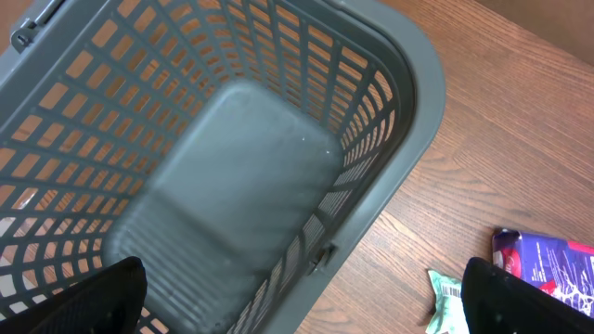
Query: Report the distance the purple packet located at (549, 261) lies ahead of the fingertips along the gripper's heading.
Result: 8.6 inches ahead.
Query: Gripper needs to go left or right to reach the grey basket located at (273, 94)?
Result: Left, no doubt.
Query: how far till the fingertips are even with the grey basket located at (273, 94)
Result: Approximately 15.8 inches.
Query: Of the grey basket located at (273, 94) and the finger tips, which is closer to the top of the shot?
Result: The grey basket located at (273, 94) is nearer the top of the shot than the finger tips.
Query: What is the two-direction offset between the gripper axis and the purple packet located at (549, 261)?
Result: You'd move 12.6 inches right and 7.9 inches down.
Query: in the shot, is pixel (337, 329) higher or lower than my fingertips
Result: Pixel (337, 329) is lower in the shot.
